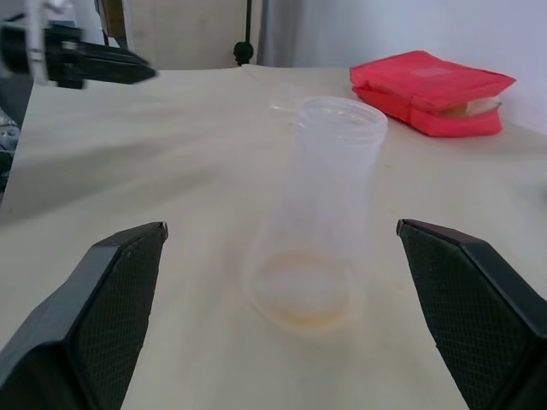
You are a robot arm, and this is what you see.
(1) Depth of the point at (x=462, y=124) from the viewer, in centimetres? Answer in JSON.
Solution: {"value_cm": 54.9}
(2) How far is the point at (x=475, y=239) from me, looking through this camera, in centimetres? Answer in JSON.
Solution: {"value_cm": 7.6}
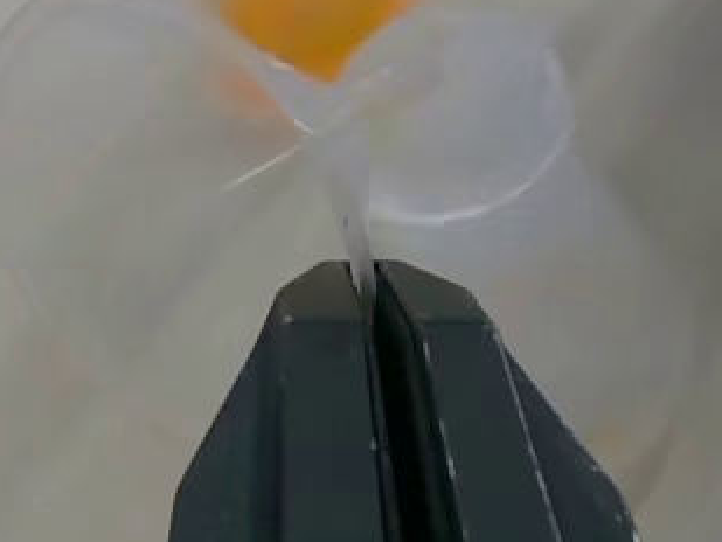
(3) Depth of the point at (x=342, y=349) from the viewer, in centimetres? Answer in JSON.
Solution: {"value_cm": 7.3}
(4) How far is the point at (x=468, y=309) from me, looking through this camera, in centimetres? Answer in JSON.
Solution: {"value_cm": 7.9}
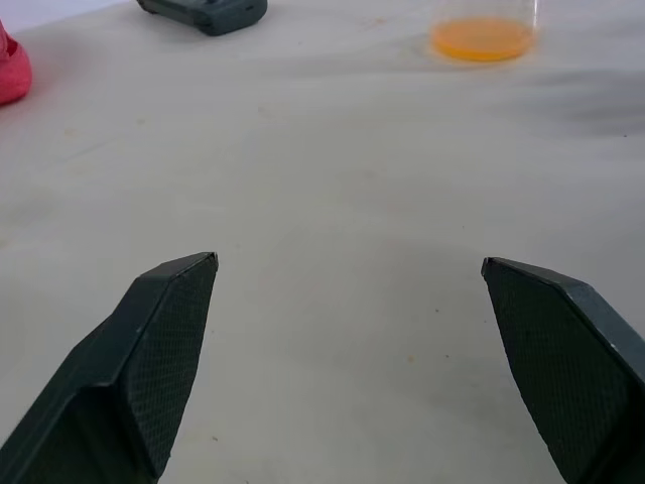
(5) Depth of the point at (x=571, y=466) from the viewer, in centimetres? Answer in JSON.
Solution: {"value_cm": 6.7}
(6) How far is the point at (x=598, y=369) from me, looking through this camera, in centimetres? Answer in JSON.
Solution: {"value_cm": 6.2}
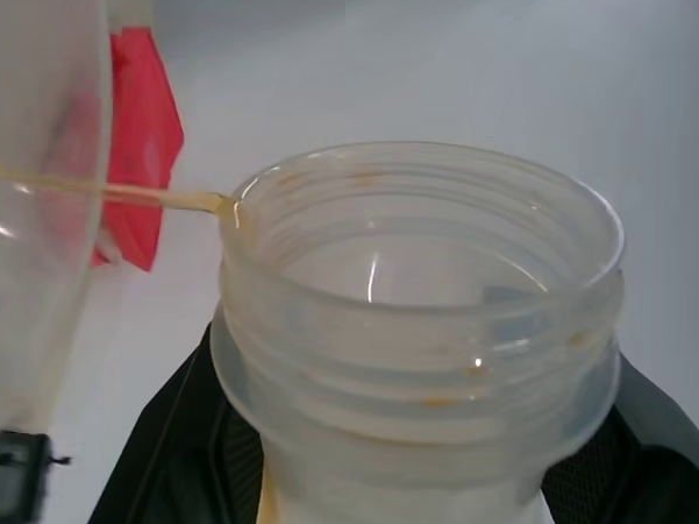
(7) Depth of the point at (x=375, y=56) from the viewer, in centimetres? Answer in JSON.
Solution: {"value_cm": 80.2}
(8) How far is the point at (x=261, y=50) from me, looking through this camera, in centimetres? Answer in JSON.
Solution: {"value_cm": 83.0}
